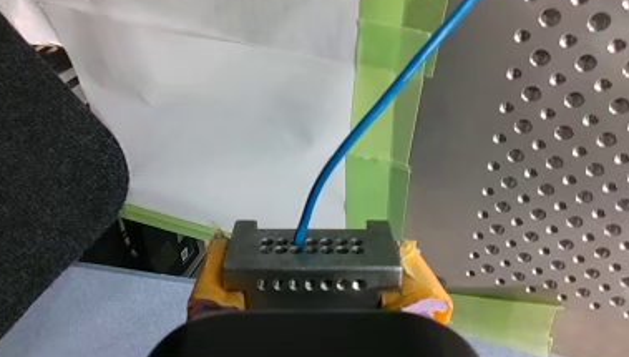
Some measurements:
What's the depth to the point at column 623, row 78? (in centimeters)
About 23.7 centimeters from the camera.

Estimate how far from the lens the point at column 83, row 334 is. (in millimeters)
It's about 498 millimeters away.

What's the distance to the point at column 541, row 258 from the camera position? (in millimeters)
The camera is 327 millimeters from the point at column 541, row 258.

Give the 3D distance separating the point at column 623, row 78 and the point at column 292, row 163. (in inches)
roughly 8.0 inches

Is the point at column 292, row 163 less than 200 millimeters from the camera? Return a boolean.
false

